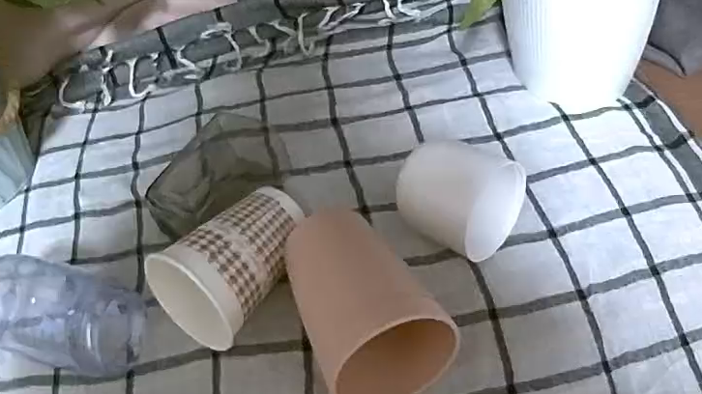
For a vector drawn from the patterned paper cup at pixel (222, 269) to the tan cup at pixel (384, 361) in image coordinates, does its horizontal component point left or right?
right

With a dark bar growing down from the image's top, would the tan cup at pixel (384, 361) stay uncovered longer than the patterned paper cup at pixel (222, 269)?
yes

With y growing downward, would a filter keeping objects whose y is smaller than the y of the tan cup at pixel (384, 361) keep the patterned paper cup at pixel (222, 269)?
yes

